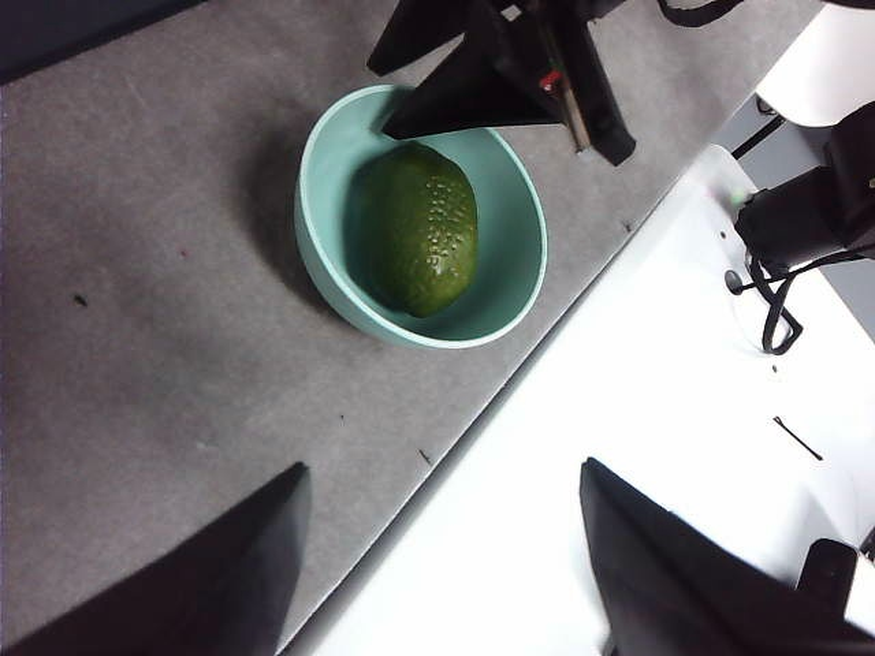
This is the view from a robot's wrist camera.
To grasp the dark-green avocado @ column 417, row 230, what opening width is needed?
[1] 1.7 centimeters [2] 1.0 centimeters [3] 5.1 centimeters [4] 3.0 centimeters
[3]

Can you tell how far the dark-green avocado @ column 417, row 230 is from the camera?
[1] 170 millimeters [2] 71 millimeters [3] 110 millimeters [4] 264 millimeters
[4]

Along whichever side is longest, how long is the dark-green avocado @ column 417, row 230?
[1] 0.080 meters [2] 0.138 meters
[1]

